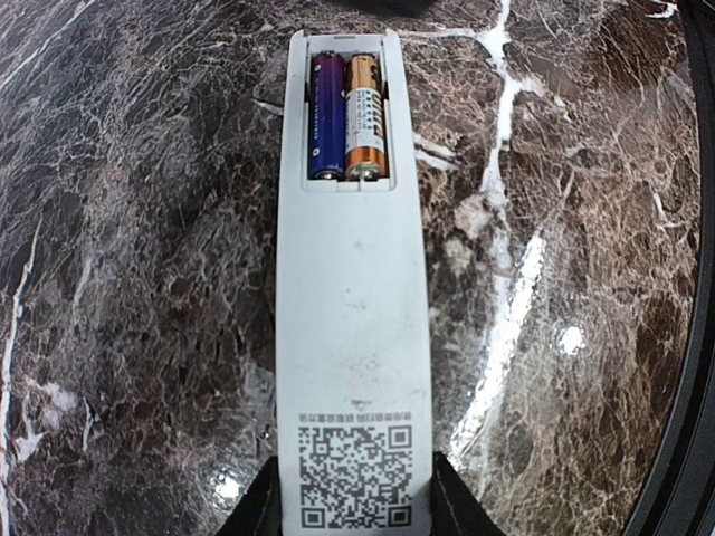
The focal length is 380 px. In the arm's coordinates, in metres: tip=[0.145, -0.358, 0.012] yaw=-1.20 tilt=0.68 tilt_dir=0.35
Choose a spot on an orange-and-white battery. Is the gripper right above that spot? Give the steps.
Orange-and-white battery: pixel (365, 162)
Spot straight below the gripper: (357, 472)
Offset right in the image ≈ 0.004 m
Offset up in the image ≈ 0.078 m
Image right, in the arm's axes = (cos(yaw), sin(yaw)) = (cos(-1.20), sin(-1.20)) = (0.362, -0.932)
Image up, in the arm's axes = (-sin(yaw), cos(yaw)) = (0.932, 0.362)
Move = offset right * image right + offset up * image up = 0.004 * (0.362, -0.932) + 0.078 * (0.932, 0.362) = (0.074, 0.025) m
New position = tip + move = (0.145, -0.358) + (0.074, 0.025) = (0.219, -0.333) m
Distance to move = sqrt(0.074^2 + 0.025^2) = 0.078 m
Lined up (within 0.02 m)? 0.078 >= 0.02, so no
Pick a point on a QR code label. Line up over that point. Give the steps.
QR code label: pixel (355, 468)
Spot straight below the gripper: (357, 472)
Offset right in the image ≈ 0.000 m
Offset up in the image ≈ 0.005 m
Image right, in the arm's axes = (cos(yaw), sin(yaw)) = (cos(-1.20), sin(-1.20)) = (0.362, -0.932)
Image up, in the arm's axes = (-sin(yaw), cos(yaw)) = (0.932, 0.362)
Move = offset right * image right + offset up * image up = 0.000 * (0.362, -0.932) + 0.005 * (0.932, 0.362) = (0.005, 0.002) m
New position = tip + move = (0.145, -0.358) + (0.005, 0.002) = (0.150, -0.356) m
Distance to move = sqrt(0.005^2 + 0.002^2) = 0.005 m
Lined up already (within 0.02 m)? 0.005 < 0.02, so yes
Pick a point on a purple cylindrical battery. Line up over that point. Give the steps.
Purple cylindrical battery: pixel (326, 156)
Spot straight below the gripper: (357, 472)
Offset right in the image ≈ -0.007 m
Offset up in the image ≈ 0.081 m
Image right, in the arm's axes = (cos(yaw), sin(yaw)) = (cos(-1.20), sin(-1.20)) = (0.362, -0.932)
Image up, in the arm's axes = (-sin(yaw), cos(yaw)) = (0.932, 0.362)
Move = offset right * image right + offset up * image up = -0.007 * (0.362, -0.932) + 0.081 * (0.932, 0.362) = (0.073, 0.036) m
New position = tip + move = (0.145, -0.358) + (0.073, 0.036) = (0.218, -0.322) m
Distance to move = sqrt(0.073^2 + 0.036^2) = 0.081 m
Lined up already (within 0.02 m)? 0.081 >= 0.02, so no
